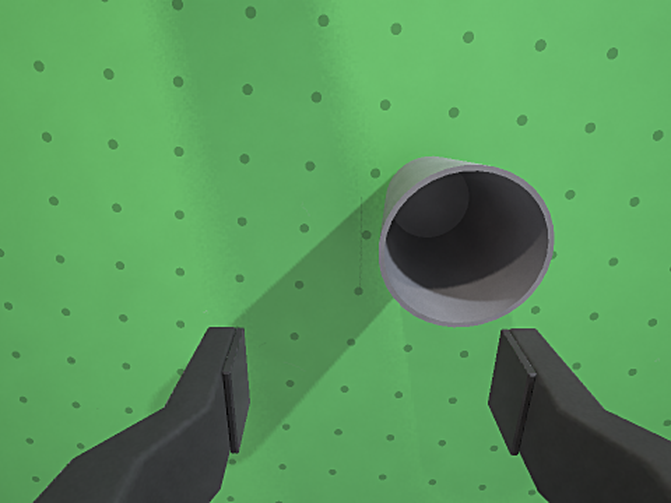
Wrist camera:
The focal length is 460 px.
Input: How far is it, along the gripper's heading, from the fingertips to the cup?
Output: 20.4 cm
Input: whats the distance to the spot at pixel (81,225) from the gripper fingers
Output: 31.7 cm
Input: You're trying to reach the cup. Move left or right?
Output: right
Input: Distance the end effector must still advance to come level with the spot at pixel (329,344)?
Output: 22.9 cm
